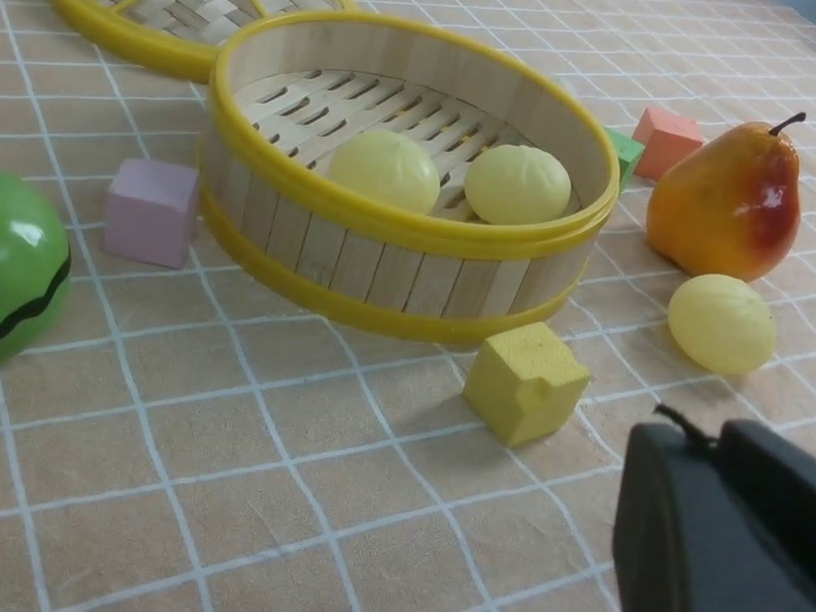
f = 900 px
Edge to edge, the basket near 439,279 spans 7.6 in.
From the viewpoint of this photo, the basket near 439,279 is 16.1 in away.
